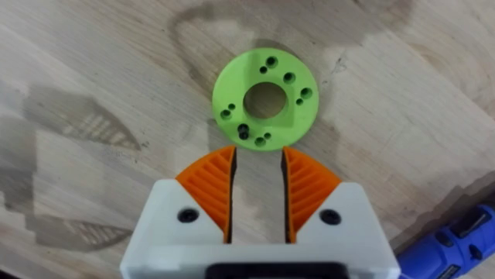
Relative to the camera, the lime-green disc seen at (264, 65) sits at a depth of 22 centimetres.
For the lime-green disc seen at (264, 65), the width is 9 centimetres.
